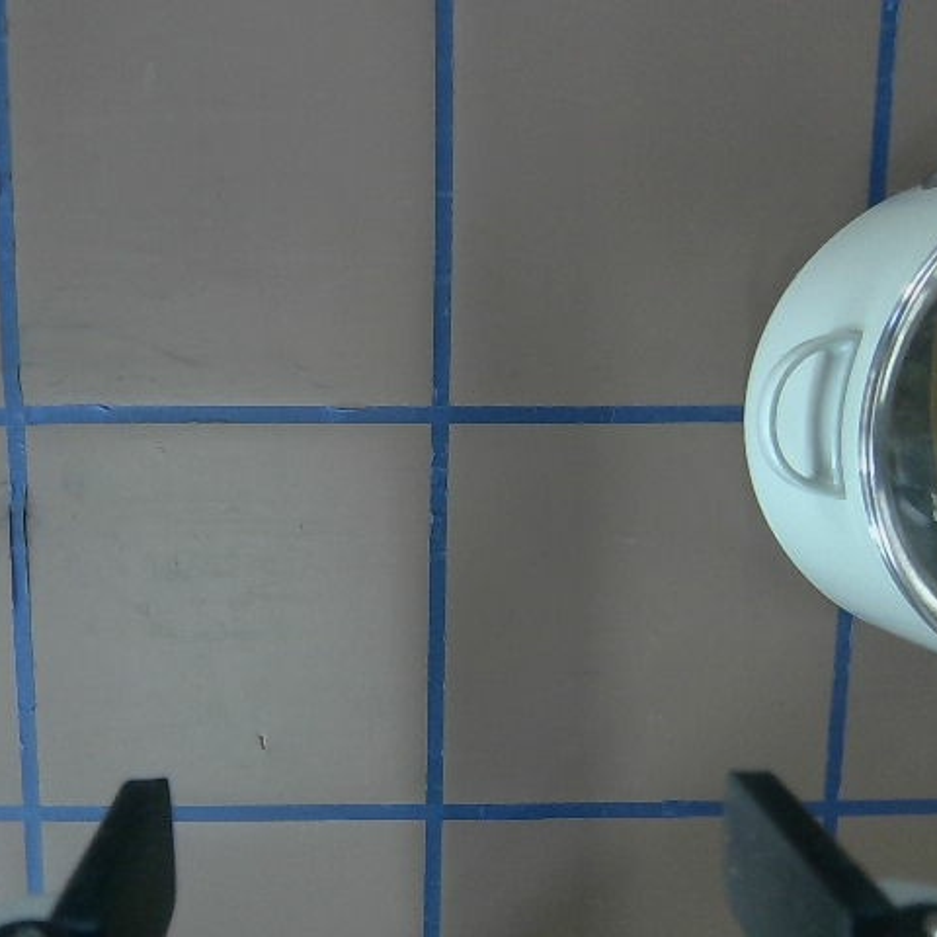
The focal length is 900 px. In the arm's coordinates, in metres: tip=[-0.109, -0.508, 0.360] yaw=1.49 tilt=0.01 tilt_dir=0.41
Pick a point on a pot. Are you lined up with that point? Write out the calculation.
Pot: at (865, 418)
Going straight down, the gripper lands at: (389, 500)
Gap right in the image ≈ 0.201 m
Gap up in the image ≈ 0.051 m
Image right, in the arm's axes = (cos(yaw), sin(yaw)) = (cos(1.49), sin(1.49)) = (0.081, 0.997)
Image up, in the arm's axes = (-sin(yaw), cos(yaw)) = (-0.997, 0.081)
Move = gap right × image right + gap up × image up = 0.201 × (0.081, 0.997) + 0.051 × (-0.997, 0.081) = (-0.035, 0.205) m
Goal = tip + move = (-0.109, -0.508) + (-0.035, 0.205) = (-0.144, -0.303) m
Distance to move = √((-0.035)² + 0.205²) = 0.208 m
Lined up (within 0.02 m)? 0.208 ≥ 0.02, so no
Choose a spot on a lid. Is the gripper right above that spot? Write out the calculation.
Lid: at (926, 414)
Going straight down, the gripper lands at: (389, 500)
Gap right in the image ≈ 0.291 m
Gap up in the image ≈ 0.047 m
Image right, in the arm's axes = (cos(yaw), sin(yaw)) = (cos(1.49), sin(1.49)) = (0.081, 0.997)
Image up, in the arm's axes = (-sin(yaw), cos(yaw)) = (-0.997, 0.081)
Move = gap right × image right + gap up × image up = 0.291 × (0.081, 0.997) + 0.047 × (-0.997, 0.081) = (-0.023, 0.294) m
Goal = tip + move = (-0.109, -0.508) + (-0.023, 0.294) = (-0.132, -0.214) m
Distance to move = √((-0.023)² + 0.294²) = 0.295 m
Lined up (within 0.02 m)? 0.295 ≥ 0.02, so no
